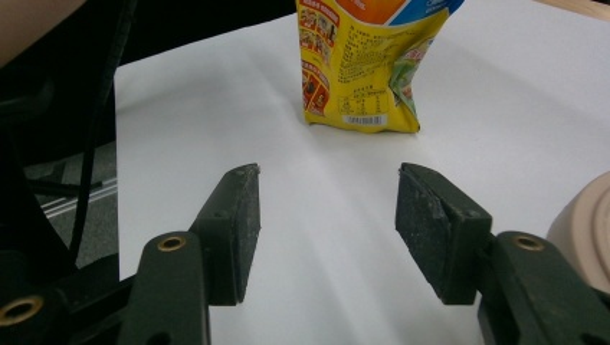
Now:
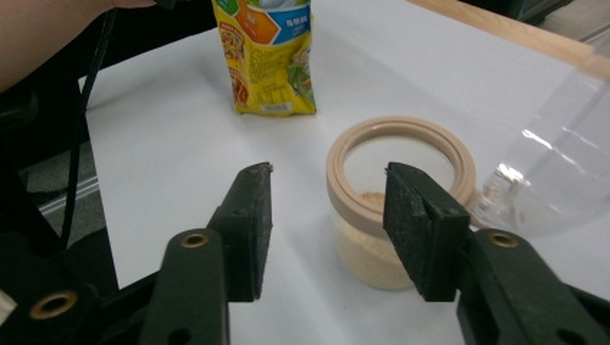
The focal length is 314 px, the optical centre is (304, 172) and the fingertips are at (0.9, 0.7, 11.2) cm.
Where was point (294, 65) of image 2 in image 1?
[403, 61]
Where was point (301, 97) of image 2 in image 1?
[402, 108]
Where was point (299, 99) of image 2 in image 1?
[399, 111]
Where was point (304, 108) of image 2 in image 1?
[402, 124]
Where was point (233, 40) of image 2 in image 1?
[317, 23]
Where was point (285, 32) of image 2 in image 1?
[414, 6]
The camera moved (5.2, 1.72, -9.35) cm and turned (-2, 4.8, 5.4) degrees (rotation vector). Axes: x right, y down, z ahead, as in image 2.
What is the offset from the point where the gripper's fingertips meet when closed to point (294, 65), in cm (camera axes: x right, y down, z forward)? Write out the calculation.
Same point in image 1: (403, 61)
Lens distortion: small
Without the rotation = (403, 61) rotated by (2, -4.8, -5.4) degrees = (365, 43)
Parallax in x = 365 − 294 = 71 px
Pixels from centre = 365 − 304 = 61 px
Depth = (focal length × move right − pixels from centre × move ahead) / parallax = (314 × 5.2 − 61 × (-9.35)) / 71 = (1632.8 − (-570.35)) / 71 = 2203.15 / 71 = 31.0 cm
Right of the camera = (x − centre x) × depth / focal length = (294 − 304) × 31.0 / 314 = -1.0 cm
Down from the camera = (y − centre y) × depth / focal length = (65 − 172) × 31.0 / 314 = -10.6 cm
From the fingertips = (right, down, depth) − fingertips = (-1.0, -10.6, 31.0) − (0.9, 0.7, 11.2) = (-1.9, -11.3, 19.8) cm
Between the fingers? no
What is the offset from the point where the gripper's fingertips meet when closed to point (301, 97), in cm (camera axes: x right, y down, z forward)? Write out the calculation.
Same point in image 1: (402, 108)
Lens distortion: small
Without the rotation = (402, 108) rotated by (2, -4.8, -5.4) degrees = (368, 90)
Parallax in x = 368 − 301 = 67 px
Pixels from centre = 368 − 304 = 64 px
Depth = (focal length × move right − pixels from centre × move ahead) / parallax = (314 × 5.2 − 64 × (-9.35)) / 67 = (1632.8 − (-598.4)) / 67 = 2231.2 / 67 = 33.3 cm
Right of the camera = (x − centre x) × depth / focal length = (301 − 304) × 33.3 / 314 = -0.3 cm
Down from the camera = (y − centre y) × depth / focal length = (97 − 172) × 33.3 / 314 = -8.0 cm
From the fingertips = (right, down, depth) − fingertips = (-0.3, -8.0, 33.3) − (0.9, 0.7, 11.2) = (-1.2, -8.7, 22.1) cm
Between the fingers? no
